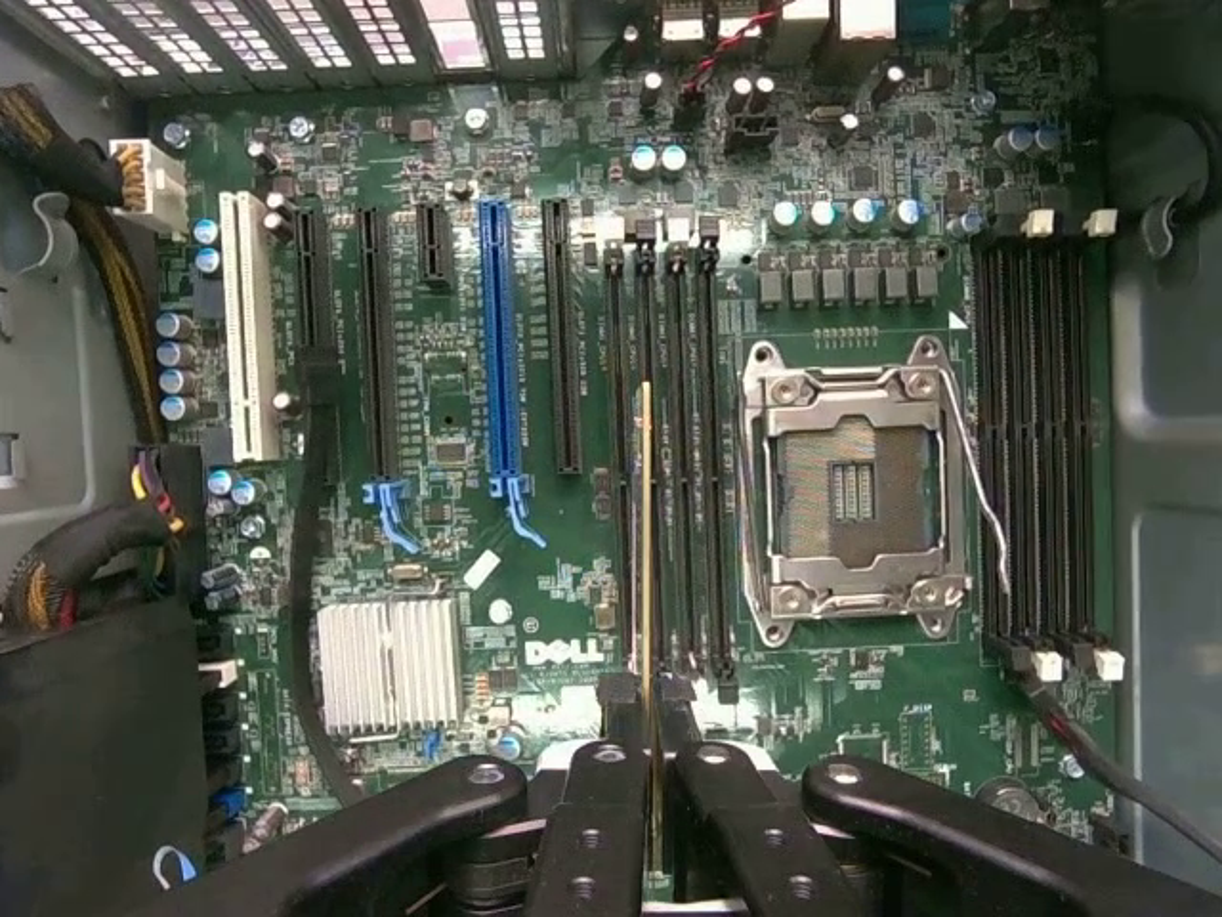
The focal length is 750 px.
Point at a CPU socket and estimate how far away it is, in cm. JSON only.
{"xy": [850, 467], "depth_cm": 25.4}
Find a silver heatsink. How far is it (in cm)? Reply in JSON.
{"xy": [388, 654], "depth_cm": 25.0}
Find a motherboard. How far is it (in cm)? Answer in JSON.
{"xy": [778, 247], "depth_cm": 25.3}
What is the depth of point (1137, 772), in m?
0.255
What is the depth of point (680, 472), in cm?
25.4
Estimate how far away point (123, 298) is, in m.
0.235
